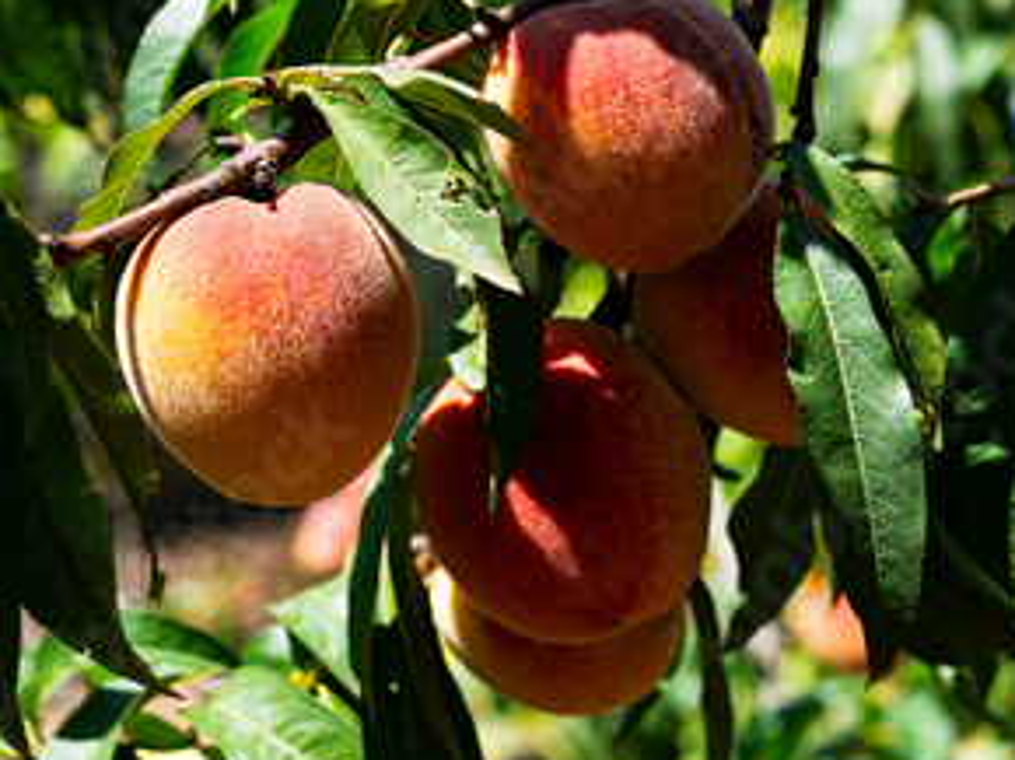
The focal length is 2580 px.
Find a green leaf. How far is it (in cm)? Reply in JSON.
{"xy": [855, 436], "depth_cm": 58.5}
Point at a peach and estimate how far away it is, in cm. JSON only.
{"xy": [572, 492], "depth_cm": 64.0}
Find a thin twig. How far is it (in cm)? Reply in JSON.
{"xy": [442, 54], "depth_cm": 63.2}
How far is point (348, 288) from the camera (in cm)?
60.6
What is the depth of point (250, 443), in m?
0.607
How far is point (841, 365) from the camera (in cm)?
59.1
